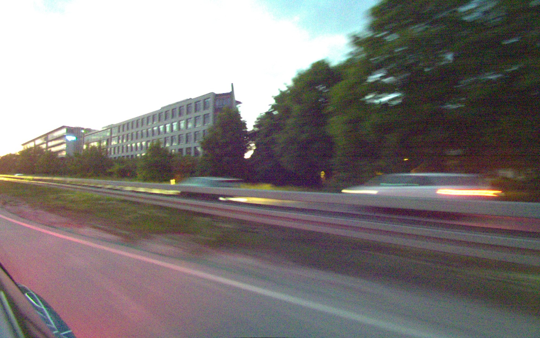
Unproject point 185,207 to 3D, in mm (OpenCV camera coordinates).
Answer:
(-2499, 1187, 8724)

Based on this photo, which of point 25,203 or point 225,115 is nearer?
point 25,203

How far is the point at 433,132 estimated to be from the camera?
47.2ft

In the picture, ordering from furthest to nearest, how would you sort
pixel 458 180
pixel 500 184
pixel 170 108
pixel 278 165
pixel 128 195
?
pixel 170 108 → pixel 278 165 → pixel 128 195 → pixel 458 180 → pixel 500 184

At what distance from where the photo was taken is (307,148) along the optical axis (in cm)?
2683

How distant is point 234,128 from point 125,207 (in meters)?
28.2

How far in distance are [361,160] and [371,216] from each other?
34.2 feet

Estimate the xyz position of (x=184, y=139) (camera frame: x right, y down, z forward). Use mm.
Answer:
(-19711, -6595, 67805)

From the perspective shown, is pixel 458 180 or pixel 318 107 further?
pixel 318 107

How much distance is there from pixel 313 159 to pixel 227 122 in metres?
17.0

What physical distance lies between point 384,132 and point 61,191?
20.9 meters

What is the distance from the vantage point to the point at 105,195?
14.0 metres

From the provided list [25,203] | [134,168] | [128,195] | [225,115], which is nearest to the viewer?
[128,195]

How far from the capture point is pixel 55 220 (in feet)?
29.3

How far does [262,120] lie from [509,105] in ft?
86.0

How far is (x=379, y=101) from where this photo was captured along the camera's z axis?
623 inches

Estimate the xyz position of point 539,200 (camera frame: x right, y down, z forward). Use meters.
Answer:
(3.69, 0.42, 3.79)

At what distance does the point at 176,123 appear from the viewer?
70.2 m

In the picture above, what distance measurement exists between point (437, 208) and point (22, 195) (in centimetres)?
2248

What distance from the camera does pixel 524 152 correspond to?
1346 centimetres

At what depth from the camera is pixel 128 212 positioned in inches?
398

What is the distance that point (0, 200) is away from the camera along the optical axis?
1596 centimetres

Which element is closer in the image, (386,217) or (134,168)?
(386,217)
